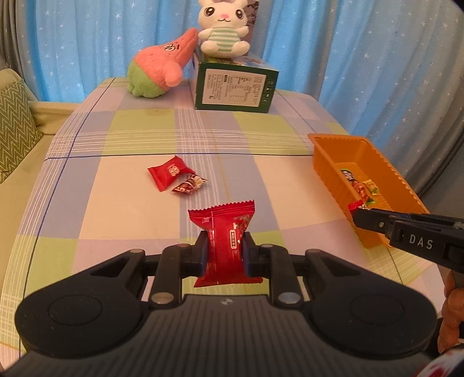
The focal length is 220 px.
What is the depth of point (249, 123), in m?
0.507
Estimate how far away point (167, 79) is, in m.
0.467
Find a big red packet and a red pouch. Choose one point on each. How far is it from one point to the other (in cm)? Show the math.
Big red packet: at (222, 245), depth ≈ 13.9 cm
Red pouch: at (170, 175), depth ≈ 32.6 cm
Difference in the image plane ≈ 9.9 cm
Depth difference = 32.6 - 13.9 = 18.7 cm
Total distance = √(difference in the image plane² + depth difference²) = √(9.9² + 18.7²) = 21.2 cm
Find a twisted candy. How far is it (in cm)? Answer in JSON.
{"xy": [190, 185], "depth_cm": 32.1}
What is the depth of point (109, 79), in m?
0.614
